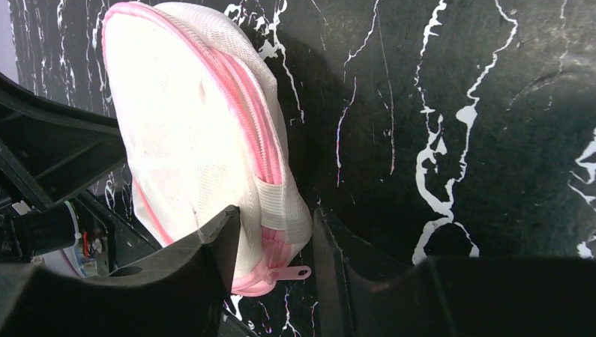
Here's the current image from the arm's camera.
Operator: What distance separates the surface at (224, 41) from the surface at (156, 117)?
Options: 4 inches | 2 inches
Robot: 2 inches
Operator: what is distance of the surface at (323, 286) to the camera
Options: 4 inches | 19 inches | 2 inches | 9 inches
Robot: 4 inches
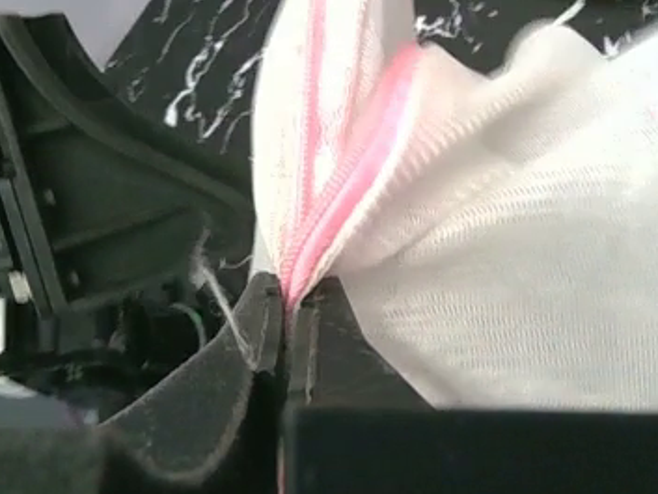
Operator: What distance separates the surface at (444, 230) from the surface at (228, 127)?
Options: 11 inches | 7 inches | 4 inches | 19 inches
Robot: 19 inches
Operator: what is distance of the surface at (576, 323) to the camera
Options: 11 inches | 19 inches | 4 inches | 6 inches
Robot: 6 inches
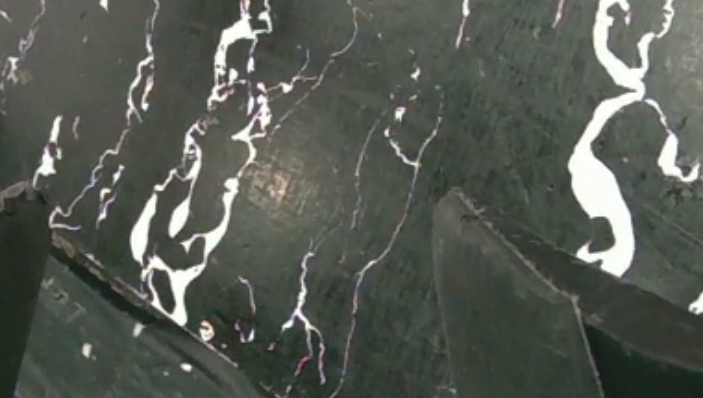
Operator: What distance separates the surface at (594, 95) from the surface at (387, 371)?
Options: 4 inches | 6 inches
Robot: 4 inches
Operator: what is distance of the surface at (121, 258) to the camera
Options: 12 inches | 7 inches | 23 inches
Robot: 12 inches
